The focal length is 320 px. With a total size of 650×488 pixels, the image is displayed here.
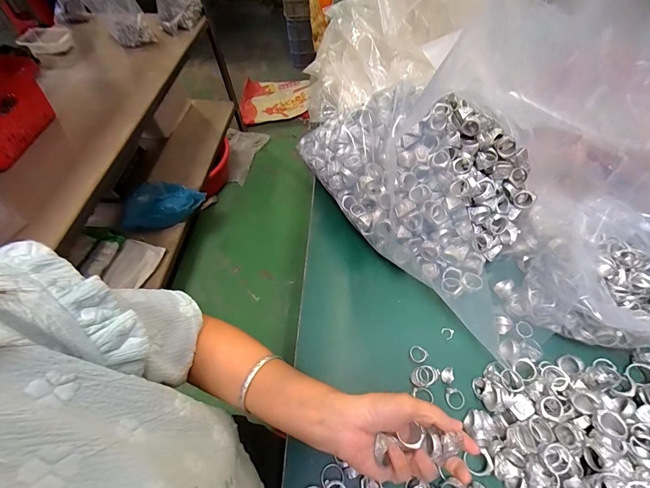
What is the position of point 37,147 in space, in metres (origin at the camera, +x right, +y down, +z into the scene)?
(-0.784, -0.262, 0.859)

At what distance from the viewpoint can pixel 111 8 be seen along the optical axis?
1.14m

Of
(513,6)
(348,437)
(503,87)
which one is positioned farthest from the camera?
(513,6)

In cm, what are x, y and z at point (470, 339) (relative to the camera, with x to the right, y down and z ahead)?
(18.8, 12.3, 40.9)

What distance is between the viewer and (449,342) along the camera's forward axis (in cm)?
41.1

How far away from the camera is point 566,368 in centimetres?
38.6

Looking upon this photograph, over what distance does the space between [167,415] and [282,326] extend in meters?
0.94

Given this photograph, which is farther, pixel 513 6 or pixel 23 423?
pixel 513 6

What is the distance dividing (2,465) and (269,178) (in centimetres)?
143.1

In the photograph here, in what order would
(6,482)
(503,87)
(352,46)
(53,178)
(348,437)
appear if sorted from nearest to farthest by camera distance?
(6,482) → (348,437) → (503,87) → (352,46) → (53,178)

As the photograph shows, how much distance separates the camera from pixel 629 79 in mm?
497

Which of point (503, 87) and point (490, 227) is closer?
point (490, 227)

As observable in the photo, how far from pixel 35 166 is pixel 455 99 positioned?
1.04 meters

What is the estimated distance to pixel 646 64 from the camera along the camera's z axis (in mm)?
534

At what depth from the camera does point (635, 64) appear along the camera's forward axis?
0.53m

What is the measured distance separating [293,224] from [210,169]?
1.386 feet

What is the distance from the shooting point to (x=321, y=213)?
0.53 metres

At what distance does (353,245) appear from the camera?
49.9cm

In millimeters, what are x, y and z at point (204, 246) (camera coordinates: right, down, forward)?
(-518, 11, 1353)

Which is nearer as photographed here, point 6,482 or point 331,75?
point 6,482

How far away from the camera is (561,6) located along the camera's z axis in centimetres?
58.2

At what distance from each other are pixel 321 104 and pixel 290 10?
1295 millimetres

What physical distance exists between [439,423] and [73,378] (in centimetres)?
28.9
